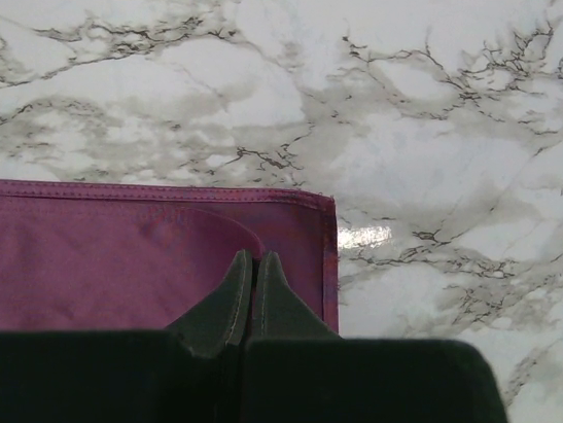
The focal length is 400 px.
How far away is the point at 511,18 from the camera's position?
0.854 feet

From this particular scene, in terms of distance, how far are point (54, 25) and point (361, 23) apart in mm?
167

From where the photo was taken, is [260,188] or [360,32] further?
[360,32]

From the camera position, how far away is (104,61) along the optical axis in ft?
0.671

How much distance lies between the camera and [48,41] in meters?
0.199

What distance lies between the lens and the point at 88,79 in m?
0.202

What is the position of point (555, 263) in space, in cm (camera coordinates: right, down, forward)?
(17.2, 3.3, 25.2)

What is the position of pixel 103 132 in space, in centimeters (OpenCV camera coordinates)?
(-9.0, -4.0, 20.1)

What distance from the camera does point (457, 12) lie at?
252 mm

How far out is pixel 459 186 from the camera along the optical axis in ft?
0.793

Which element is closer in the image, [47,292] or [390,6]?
[47,292]

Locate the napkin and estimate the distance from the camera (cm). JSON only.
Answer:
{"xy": [68, 258], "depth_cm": 19.3}

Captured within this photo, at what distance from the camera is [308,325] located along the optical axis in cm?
8.1

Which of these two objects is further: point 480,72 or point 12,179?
point 480,72

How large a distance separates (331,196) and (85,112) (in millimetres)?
135

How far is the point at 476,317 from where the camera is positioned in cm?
23.7

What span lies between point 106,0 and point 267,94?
3.78 inches

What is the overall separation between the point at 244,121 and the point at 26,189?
0.113 meters
